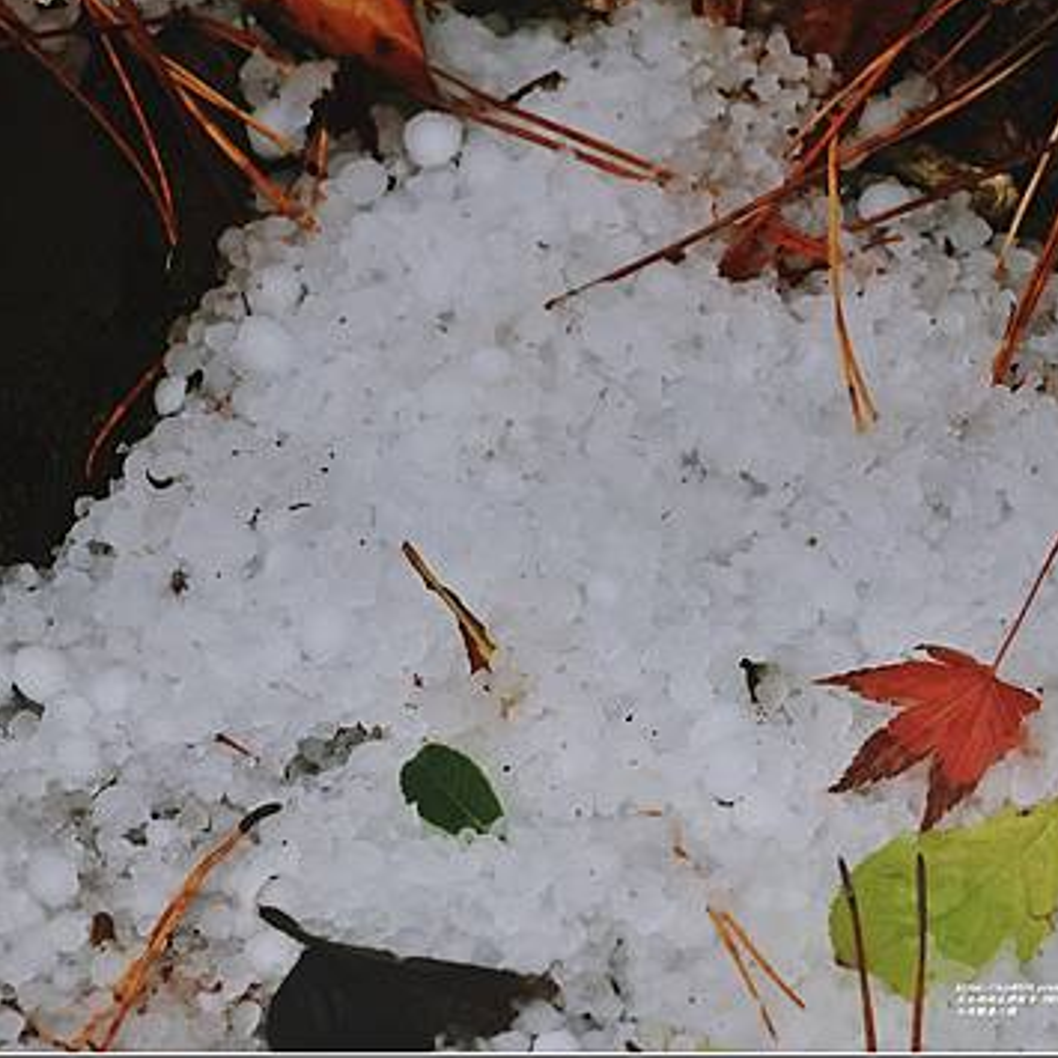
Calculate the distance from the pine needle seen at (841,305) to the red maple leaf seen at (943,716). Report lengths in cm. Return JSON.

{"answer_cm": 7.7}

